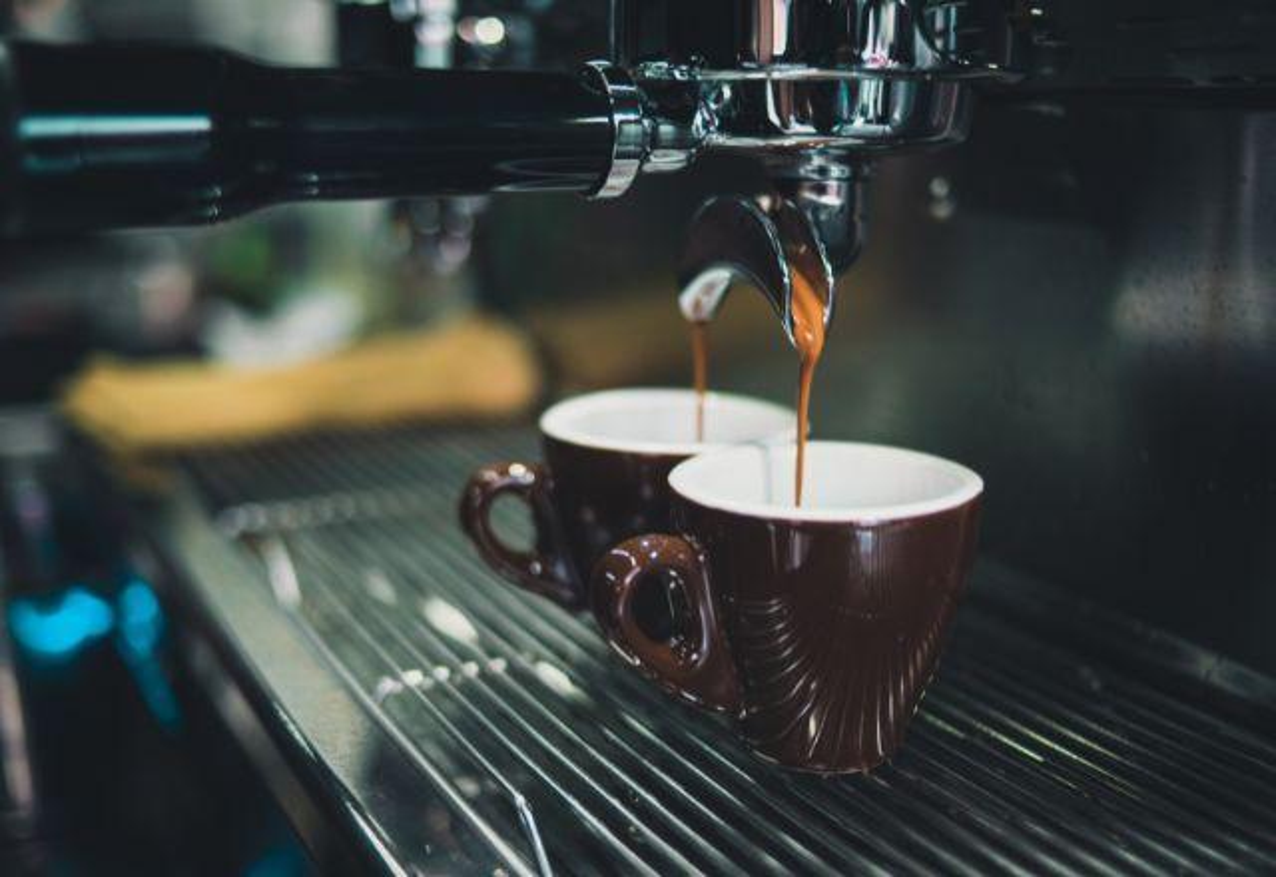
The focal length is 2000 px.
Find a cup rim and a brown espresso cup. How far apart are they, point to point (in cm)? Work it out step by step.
Cup rim: at (840, 513), depth ≈ 41.2 cm
Brown espresso cup: at (802, 594), depth ≈ 41.7 cm
Gap across the image ≈ 1.9 cm
Depth gap = 41.7 - 41.2 = 0.5 cm
Total distance = √(gap across the image² + depth gap²) = √(1.9² + 0.5²) = 2.0 cm
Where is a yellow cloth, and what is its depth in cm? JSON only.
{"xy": [308, 389], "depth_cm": 74.6}
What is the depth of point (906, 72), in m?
0.42
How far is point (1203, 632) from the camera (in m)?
0.48
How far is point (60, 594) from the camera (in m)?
0.76
